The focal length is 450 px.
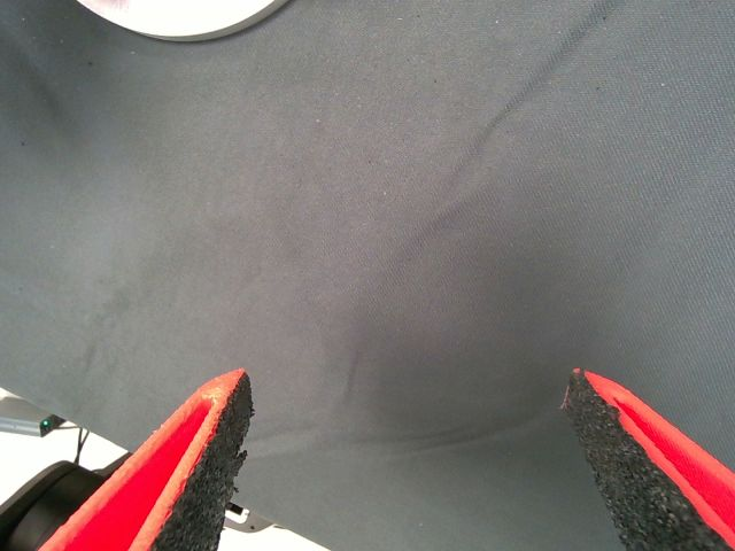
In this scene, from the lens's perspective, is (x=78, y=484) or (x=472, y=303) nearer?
(x=472, y=303)

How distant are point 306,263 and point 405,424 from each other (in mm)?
84

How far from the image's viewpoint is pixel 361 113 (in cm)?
16.7

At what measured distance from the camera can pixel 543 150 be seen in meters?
0.16

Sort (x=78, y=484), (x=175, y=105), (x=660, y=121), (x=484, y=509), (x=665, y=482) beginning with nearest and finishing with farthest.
(x=665, y=482) → (x=660, y=121) → (x=175, y=105) → (x=484, y=509) → (x=78, y=484)

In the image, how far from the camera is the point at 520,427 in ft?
0.62

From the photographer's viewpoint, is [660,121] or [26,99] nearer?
[660,121]

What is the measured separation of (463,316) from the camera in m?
0.18

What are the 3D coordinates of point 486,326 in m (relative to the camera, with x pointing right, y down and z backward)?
(0.048, 0.018, -0.182)

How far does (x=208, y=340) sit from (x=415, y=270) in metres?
0.10

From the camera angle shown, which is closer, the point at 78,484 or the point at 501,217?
the point at 501,217

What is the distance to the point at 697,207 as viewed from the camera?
0.16 meters

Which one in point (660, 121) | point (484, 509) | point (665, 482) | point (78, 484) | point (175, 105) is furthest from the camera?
point (78, 484)

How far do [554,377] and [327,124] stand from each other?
0.449 feet

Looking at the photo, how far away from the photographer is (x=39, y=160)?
18.9 cm

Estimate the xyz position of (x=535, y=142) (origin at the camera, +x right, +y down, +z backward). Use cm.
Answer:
(6.1, -5.2, -16.2)

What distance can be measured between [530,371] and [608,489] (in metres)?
0.10

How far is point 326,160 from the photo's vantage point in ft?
0.57

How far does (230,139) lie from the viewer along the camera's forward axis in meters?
0.18

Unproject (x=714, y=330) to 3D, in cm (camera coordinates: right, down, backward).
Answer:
(13.4, 1.8, -17.0)

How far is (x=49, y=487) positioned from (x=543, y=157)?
58.9 centimetres

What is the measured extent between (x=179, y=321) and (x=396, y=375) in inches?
3.96

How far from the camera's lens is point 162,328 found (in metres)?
0.20
